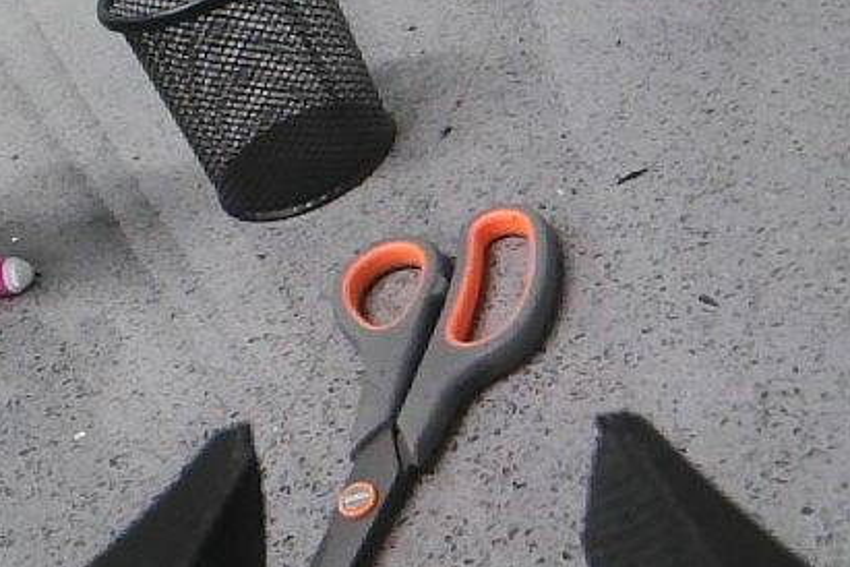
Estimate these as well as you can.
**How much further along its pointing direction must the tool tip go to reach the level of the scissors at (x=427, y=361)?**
167 millimetres

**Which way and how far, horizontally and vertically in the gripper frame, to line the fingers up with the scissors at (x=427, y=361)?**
right 1 millimetre, down 73 millimetres

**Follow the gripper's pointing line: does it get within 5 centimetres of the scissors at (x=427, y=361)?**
nope

